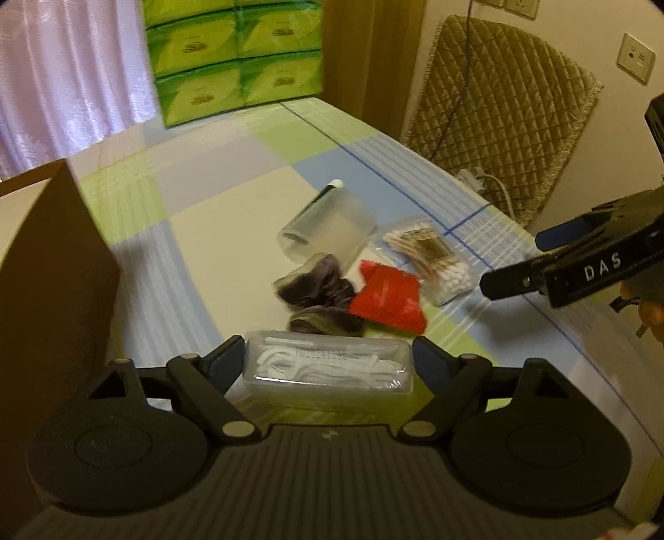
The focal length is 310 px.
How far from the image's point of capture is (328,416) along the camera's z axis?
17.0 centimetres

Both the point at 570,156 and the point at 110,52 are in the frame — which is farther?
the point at 110,52

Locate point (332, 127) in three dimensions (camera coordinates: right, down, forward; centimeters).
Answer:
(0.3, -19.3, 40.5)

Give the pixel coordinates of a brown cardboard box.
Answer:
(49, 266)

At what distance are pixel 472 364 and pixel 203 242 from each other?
0.236 metres

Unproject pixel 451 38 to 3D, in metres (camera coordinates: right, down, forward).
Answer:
(0.297, -0.558, 0.567)

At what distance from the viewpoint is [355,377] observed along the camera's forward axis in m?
0.135

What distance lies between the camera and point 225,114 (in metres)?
0.425

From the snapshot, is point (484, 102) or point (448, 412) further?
point (484, 102)

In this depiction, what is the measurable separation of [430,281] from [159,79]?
0.439 meters

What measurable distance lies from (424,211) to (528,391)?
25.6cm

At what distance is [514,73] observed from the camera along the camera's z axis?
0.507 meters

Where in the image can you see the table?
(215,233)

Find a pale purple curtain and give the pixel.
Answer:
(70, 75)

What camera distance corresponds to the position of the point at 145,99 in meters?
0.965

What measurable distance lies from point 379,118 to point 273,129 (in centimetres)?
53.9

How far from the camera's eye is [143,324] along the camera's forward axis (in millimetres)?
202

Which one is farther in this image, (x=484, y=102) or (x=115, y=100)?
(x=115, y=100)

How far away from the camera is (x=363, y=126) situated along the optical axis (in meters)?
0.413

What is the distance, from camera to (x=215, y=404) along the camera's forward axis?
0.068 m
